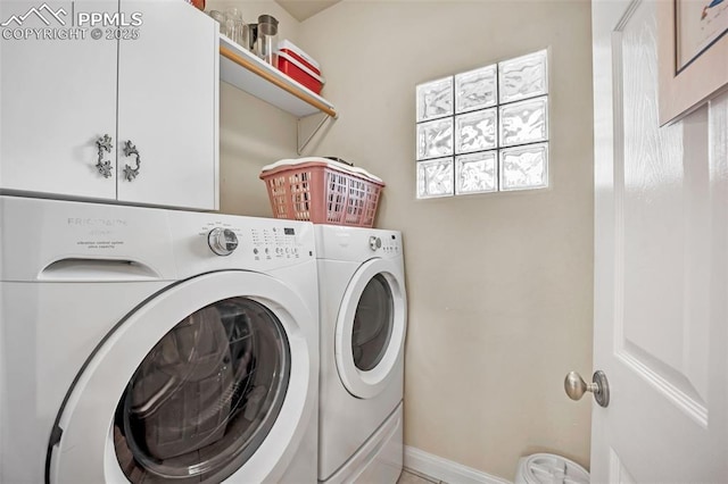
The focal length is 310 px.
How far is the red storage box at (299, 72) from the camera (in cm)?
162.4
